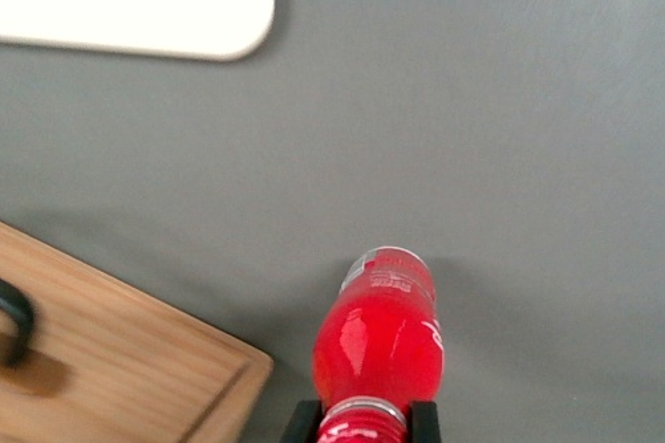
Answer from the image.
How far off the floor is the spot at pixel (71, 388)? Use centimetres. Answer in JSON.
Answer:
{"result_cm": 12.8}
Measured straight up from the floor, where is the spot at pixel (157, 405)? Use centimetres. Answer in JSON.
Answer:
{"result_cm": 11.0}
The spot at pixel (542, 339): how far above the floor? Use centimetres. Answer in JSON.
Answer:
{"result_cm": 0.0}
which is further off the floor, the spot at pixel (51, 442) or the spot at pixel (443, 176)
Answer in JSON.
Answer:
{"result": "spot at pixel (51, 442)"}
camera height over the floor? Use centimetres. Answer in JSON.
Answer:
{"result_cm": 34.3}
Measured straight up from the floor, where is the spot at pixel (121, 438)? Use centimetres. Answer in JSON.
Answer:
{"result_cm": 14.2}
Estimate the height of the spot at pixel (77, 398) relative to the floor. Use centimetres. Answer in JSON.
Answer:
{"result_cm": 13.1}
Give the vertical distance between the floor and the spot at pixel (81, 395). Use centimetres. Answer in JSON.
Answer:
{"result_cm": 12.8}
